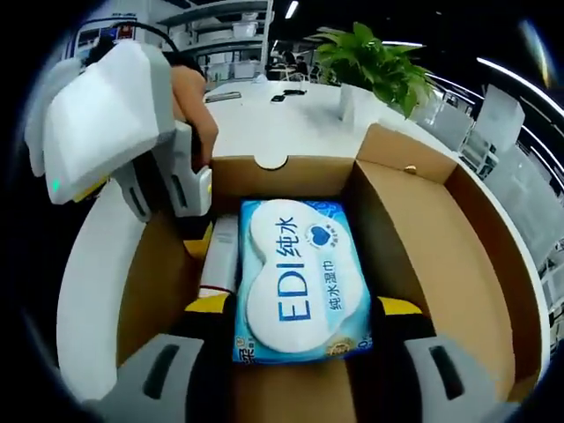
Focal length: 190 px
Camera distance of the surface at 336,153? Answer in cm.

Depth: 36.2 centimeters.

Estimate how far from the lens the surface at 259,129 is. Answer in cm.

Roughly 42.3 centimeters.

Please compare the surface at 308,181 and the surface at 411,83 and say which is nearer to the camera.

The surface at 308,181 sits closer.

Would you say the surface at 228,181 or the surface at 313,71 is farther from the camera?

The surface at 313,71 is farther.

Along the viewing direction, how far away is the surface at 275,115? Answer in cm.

Approximately 50.8 centimeters.

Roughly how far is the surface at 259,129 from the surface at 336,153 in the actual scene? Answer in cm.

That's roughly 20.3 centimeters.

